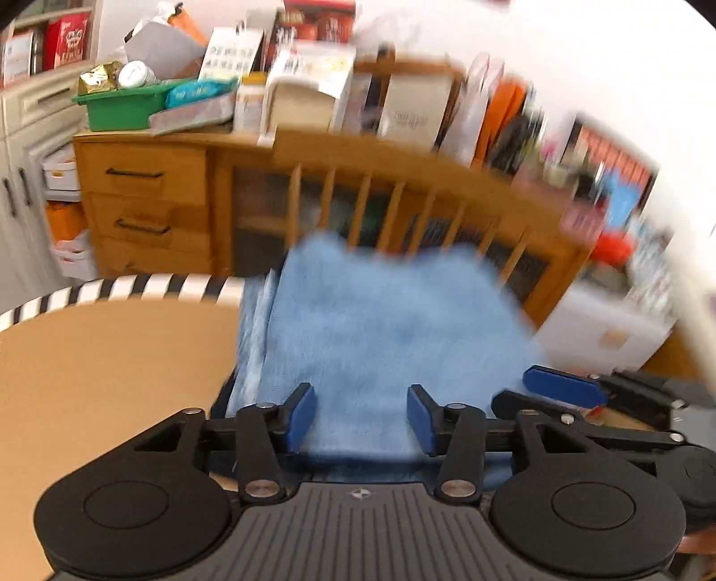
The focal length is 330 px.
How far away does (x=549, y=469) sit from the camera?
0.059 m

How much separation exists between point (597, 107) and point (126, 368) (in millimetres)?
1255

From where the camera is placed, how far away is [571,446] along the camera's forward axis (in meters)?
0.071

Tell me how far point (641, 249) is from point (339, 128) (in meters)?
0.906

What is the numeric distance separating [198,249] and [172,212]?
0.114 m

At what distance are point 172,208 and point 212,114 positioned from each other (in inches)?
9.56

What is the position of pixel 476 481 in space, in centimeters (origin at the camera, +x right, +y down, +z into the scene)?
(2.4, 3.6, 6.1)

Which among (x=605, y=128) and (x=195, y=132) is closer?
(x=195, y=132)

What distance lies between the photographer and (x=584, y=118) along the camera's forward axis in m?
0.725

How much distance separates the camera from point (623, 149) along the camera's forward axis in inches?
27.43

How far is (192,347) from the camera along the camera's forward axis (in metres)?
0.239

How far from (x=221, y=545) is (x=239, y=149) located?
64.7 cm

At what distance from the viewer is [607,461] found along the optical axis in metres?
0.056

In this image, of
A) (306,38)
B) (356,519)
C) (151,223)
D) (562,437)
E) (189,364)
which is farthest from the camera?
(151,223)

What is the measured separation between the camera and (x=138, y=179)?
60.0 centimetres

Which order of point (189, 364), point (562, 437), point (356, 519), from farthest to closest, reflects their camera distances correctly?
point (189, 364)
point (562, 437)
point (356, 519)

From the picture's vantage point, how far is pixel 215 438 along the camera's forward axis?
0.285 feet

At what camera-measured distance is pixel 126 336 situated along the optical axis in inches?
9.06

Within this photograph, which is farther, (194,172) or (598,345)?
(598,345)

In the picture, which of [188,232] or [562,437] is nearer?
[562,437]

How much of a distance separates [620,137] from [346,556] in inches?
49.31

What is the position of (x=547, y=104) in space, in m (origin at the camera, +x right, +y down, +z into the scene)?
(0.559, -0.622, 0.737)

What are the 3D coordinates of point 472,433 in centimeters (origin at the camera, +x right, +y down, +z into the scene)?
(3.1, 3.4, 8.4)
